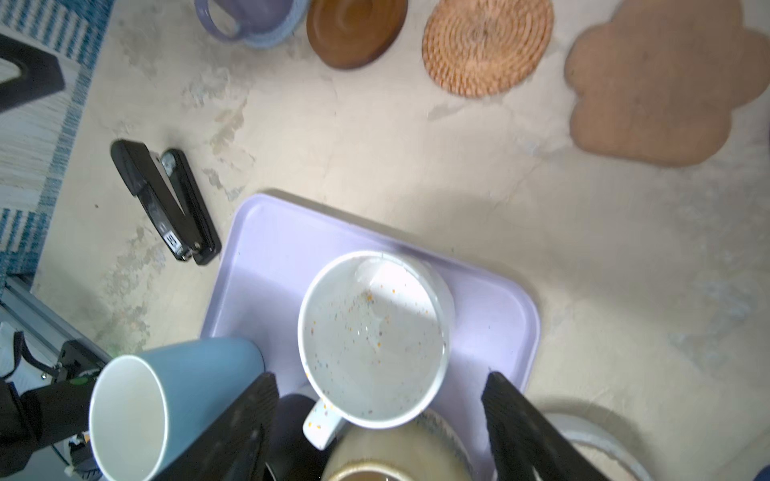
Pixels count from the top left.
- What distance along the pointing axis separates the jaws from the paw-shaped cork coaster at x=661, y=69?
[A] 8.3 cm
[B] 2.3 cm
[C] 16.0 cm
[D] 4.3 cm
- C
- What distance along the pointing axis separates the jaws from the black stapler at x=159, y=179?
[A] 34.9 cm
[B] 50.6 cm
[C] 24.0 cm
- C
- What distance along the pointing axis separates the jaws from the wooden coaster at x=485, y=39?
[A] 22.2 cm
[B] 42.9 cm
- A
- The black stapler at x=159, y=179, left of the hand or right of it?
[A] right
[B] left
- B
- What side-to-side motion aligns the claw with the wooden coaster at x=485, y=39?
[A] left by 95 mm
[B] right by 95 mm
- B
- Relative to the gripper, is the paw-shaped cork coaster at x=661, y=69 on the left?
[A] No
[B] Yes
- A
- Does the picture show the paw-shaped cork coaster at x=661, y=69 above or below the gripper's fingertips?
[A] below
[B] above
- B
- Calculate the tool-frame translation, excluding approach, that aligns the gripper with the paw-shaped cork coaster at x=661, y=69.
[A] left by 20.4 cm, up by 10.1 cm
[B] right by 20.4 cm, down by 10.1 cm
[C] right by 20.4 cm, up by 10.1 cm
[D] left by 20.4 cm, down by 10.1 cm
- C
